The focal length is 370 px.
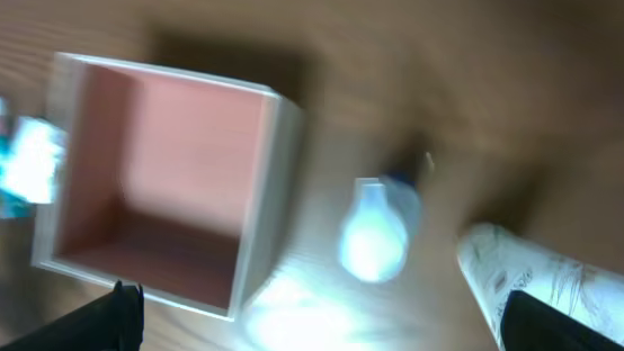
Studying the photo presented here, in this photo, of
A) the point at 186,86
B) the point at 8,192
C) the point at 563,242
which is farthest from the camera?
the point at 8,192

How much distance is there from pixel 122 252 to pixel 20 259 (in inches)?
6.44

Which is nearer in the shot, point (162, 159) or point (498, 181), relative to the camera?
point (498, 181)

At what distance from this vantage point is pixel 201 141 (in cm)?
39.1

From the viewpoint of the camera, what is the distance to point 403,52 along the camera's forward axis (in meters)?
0.35

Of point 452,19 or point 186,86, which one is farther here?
point 186,86

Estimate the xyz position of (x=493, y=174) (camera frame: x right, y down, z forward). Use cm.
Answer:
(17.0, -0.1, 33.6)

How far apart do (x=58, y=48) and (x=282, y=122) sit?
0.998 ft

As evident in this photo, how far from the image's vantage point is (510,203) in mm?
334

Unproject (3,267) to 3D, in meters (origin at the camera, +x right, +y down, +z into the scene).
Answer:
(-0.379, 0.113, 0.453)

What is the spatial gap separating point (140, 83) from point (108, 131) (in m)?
0.06

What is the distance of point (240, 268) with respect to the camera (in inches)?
11.44

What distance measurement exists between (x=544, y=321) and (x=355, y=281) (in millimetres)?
300

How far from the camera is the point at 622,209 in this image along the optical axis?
0.32 metres

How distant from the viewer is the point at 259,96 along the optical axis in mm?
376

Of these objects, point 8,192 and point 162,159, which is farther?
point 8,192

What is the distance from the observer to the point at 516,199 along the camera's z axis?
332mm

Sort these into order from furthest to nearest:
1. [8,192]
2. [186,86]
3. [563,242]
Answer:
[8,192] → [186,86] → [563,242]

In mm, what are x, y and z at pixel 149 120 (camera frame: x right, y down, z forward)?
(-177, -59, 402)

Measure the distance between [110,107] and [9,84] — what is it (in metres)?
0.17

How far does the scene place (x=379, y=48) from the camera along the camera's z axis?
0.35 metres

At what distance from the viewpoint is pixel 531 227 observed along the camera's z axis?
0.33 m

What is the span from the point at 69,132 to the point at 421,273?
13.80 inches
